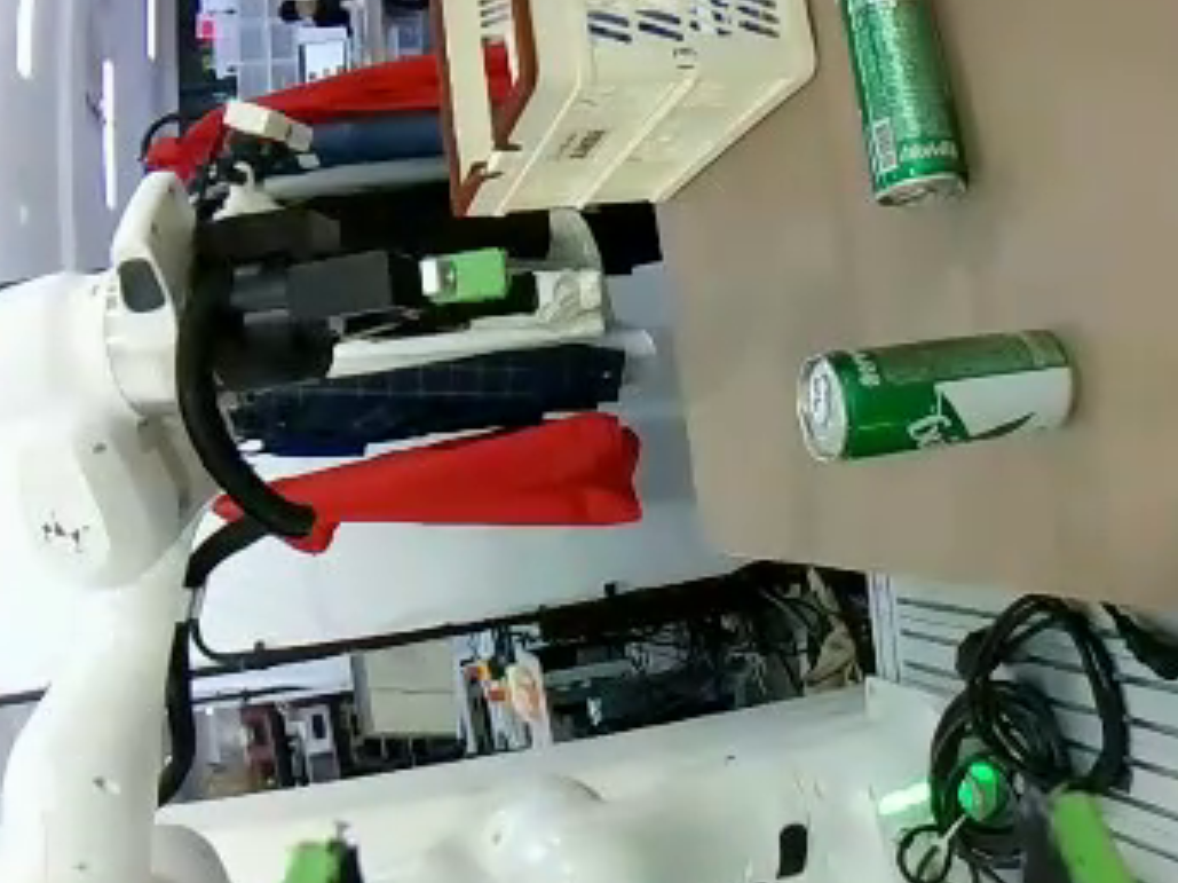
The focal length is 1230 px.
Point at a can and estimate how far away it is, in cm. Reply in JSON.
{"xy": [956, 389], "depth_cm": 57.1}
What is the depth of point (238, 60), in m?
7.430
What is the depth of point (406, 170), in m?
2.059
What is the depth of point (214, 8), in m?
7.347
